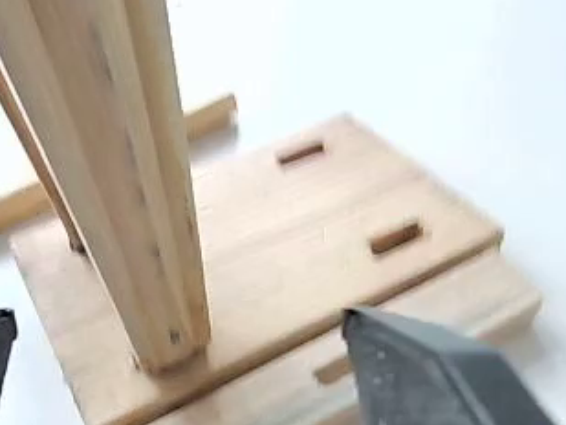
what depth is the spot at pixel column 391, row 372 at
Roughly 83 mm from the viewpoint.

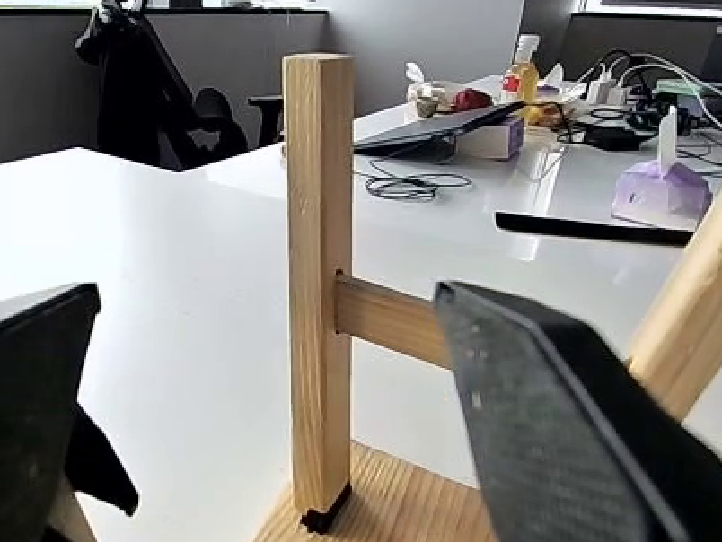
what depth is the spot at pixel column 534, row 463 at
Roughly 73 mm from the viewpoint.

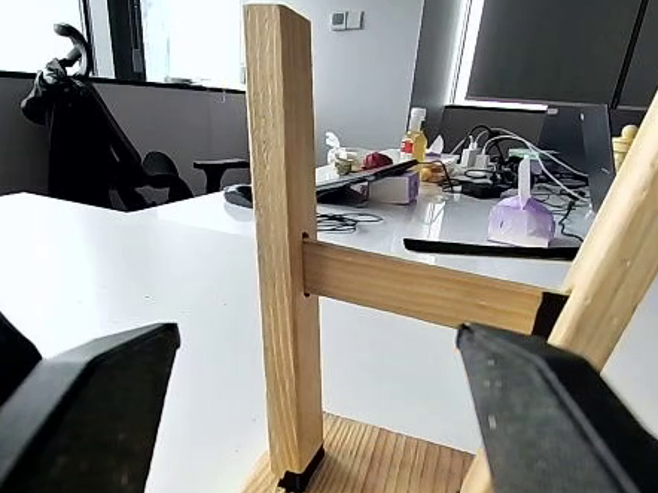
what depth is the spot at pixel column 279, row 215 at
Roughly 157 mm from the viewpoint.

